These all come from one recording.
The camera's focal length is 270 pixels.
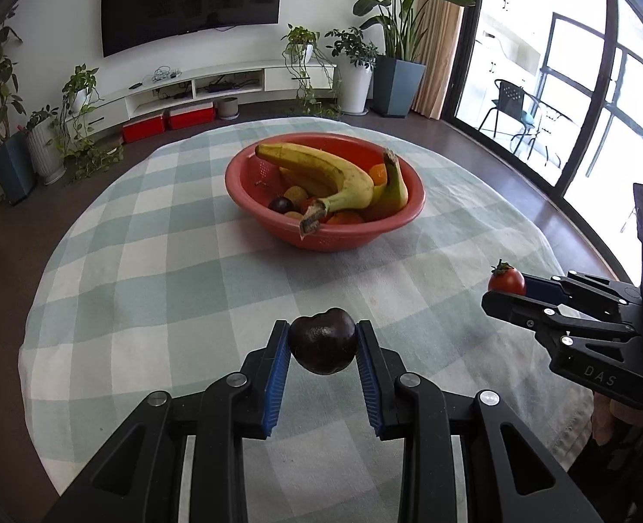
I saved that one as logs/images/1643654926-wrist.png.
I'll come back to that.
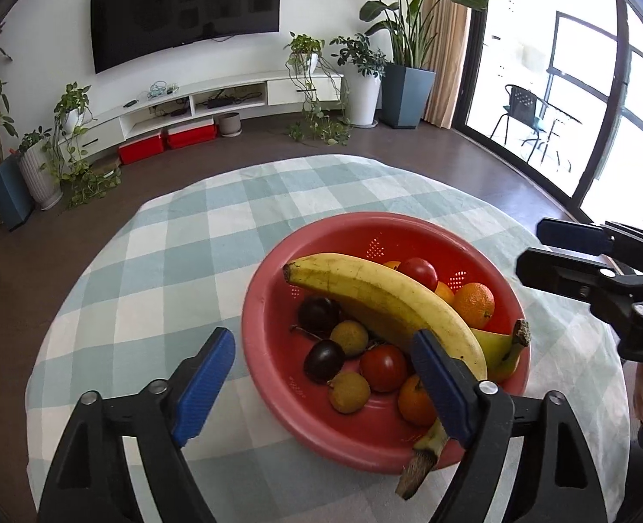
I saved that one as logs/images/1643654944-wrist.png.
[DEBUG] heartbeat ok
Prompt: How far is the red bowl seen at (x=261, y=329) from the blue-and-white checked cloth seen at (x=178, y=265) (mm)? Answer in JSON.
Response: {"estimate_mm": 154}

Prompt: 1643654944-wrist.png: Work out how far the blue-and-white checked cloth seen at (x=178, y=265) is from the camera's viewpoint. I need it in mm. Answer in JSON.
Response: {"estimate_mm": 245}

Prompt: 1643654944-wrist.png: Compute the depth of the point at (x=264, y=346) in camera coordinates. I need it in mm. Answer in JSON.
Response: {"estimate_mm": 139}

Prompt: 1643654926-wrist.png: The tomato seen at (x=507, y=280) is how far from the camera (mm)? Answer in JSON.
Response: {"estimate_mm": 146}

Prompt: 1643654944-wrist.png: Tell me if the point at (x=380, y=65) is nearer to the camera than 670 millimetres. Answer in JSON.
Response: {"estimate": false}

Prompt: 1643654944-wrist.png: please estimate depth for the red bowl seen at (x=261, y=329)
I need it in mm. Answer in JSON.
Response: {"estimate_mm": 145}

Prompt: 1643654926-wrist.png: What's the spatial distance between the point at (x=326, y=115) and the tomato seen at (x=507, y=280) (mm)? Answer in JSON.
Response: {"estimate_mm": 1897}

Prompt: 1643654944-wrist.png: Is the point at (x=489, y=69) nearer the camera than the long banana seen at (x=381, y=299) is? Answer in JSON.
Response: {"estimate": false}

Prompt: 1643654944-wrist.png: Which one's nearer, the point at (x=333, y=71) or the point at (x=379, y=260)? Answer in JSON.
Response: {"estimate": "point at (x=379, y=260)"}

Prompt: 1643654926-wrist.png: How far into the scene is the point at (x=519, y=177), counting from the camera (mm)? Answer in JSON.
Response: {"estimate_mm": 1674}

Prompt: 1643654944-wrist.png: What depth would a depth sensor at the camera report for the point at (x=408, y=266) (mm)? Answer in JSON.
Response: {"estimate_mm": 182}

